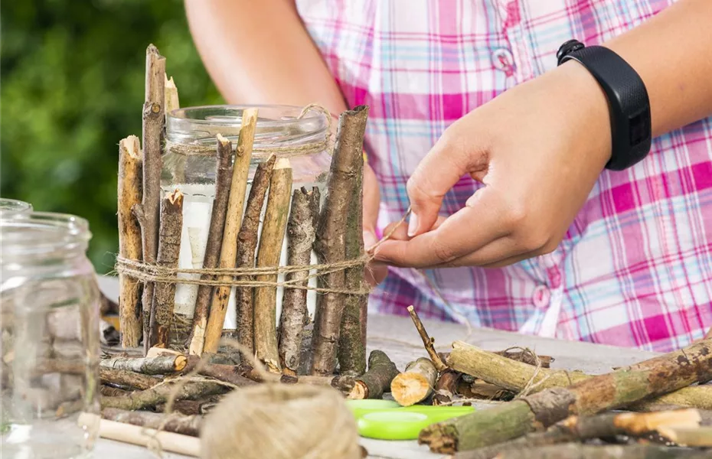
Range to the glass jar at <203, 176>?
1. 0.74 metres
2. 0.11 metres
3. 0.39 metres
4. 0.20 metres
1
What is the Euclidean distance between the green plastic scissors at <400, 417> and the black wristband at <618, 101>?
1. 1.06 metres
2. 0.65 metres
3. 0.25 metres
4. 0.40 metres
3
Report the depth value at the black wristband.
1. 1.44 metres
2. 0.82 metres
2
please estimate depth for the wooden stick at <151, 177>
1. 1.34 metres
2. 4.34 metres
3. 0.74 metres
4. 2.41 metres
3
How far back from the lens is the green plastic scissors?
1. 0.68 metres
2. 0.44 metres
1
How far into the scene is point <535, 382>, counting from the camera?
1. 4.73 metres
2. 2.52 metres
3. 0.71 metres
4. 1.34 metres
3
